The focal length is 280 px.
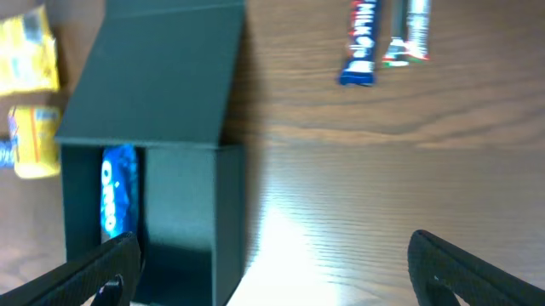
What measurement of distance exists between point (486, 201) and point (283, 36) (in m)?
0.283

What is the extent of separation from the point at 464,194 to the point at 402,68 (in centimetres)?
14.9

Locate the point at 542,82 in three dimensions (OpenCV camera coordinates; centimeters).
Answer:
(26.3, -6.7, 26.4)

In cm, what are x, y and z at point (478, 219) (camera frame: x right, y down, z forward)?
(22.0, 7.2, 28.9)

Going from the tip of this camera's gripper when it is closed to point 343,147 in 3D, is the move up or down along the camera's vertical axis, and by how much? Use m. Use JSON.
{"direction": "up", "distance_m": 0.039}

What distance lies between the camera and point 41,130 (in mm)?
362

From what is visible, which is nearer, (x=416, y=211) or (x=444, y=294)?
(x=444, y=294)

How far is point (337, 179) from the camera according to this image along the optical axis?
0.320 meters

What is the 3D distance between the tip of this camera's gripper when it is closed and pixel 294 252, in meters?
0.264

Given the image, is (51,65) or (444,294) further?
(51,65)

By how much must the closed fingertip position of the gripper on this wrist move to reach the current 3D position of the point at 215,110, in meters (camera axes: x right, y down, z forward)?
(-0.054, -0.076, 0.183)

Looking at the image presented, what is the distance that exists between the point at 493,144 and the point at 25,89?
59.4cm

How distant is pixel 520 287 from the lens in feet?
0.191

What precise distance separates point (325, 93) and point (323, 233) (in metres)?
0.164

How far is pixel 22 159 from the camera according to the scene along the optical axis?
35.7 centimetres

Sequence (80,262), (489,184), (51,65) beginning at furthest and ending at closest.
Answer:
(51,65) > (489,184) > (80,262)

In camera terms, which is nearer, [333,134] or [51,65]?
[333,134]

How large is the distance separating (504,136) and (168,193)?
393mm

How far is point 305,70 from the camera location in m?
0.317

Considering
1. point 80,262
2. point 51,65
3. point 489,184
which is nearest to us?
point 80,262

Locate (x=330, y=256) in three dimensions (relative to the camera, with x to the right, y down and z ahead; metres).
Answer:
(0.073, 0.126, 0.330)

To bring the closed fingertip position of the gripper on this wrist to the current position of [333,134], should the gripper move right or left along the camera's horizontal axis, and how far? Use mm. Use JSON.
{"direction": "right", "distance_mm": 73}

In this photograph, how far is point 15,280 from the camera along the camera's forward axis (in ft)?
1.512

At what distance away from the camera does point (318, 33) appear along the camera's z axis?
31.0cm

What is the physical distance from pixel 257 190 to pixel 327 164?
9.2 cm

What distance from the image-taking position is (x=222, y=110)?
27.6 cm

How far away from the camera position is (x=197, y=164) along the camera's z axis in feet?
1.177
